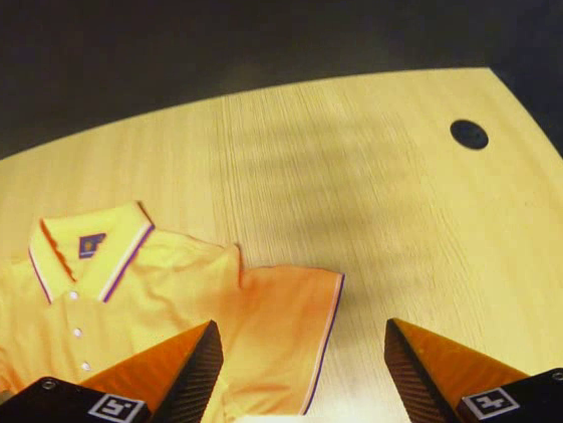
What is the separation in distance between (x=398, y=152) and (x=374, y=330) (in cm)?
22.1

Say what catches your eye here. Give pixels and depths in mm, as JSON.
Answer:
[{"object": "bench", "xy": [434, 225], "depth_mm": 301}, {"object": "orange shirt", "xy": [121, 303], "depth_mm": 284}]

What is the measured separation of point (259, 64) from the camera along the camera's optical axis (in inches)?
14.21

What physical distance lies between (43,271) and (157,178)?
0.638 ft

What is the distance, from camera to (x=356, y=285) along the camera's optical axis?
281 mm

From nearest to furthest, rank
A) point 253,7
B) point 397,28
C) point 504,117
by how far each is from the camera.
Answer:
point 253,7 < point 397,28 < point 504,117

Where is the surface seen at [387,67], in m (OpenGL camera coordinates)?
(0.148, 0.225, -0.392)

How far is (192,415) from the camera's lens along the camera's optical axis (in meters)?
0.092

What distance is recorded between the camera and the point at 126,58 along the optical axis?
0.982 feet

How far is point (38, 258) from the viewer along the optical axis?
0.999 feet

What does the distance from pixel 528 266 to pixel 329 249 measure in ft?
0.721

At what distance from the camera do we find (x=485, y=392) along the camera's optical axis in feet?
0.219

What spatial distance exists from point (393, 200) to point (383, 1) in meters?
0.249

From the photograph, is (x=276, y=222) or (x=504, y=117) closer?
(x=276, y=222)

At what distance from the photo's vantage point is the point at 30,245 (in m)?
0.313

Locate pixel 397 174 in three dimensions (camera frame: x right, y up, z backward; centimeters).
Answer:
(12.6, 4.5, -33.3)

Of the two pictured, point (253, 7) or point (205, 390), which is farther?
point (253, 7)

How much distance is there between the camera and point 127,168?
37.3cm
